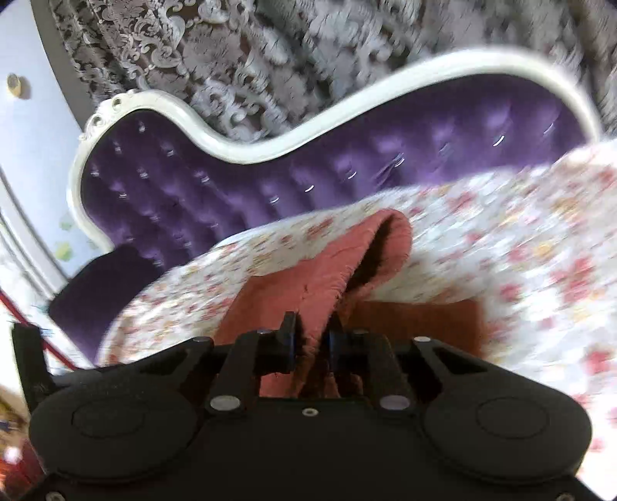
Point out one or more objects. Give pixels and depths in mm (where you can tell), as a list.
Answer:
- bedspread (521, 247): 258 mm
- pants (332, 266)

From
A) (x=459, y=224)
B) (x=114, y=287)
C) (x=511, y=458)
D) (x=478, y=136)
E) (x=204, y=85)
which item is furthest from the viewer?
(x=114, y=287)

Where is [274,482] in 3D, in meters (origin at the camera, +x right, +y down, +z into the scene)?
(-0.006, 0.038, 0.036)

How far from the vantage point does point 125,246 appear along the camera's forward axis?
2.356 ft

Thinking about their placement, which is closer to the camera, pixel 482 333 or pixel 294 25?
pixel 482 333

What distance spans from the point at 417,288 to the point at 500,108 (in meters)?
0.34

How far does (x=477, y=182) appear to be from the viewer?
0.40 metres

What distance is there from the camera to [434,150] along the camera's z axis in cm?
43.6

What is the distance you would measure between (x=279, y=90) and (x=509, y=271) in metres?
0.61

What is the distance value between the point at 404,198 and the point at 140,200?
0.68 metres

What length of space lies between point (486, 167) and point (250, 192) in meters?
0.51

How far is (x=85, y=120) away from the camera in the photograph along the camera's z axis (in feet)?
2.40

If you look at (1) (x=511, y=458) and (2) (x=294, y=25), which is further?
(2) (x=294, y=25)

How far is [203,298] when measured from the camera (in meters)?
0.51

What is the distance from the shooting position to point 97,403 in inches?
1.79

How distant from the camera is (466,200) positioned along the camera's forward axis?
380 millimetres

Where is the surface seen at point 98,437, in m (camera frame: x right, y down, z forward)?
(-0.043, 0.037, 0.036)

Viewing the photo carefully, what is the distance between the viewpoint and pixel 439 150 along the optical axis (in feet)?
1.42
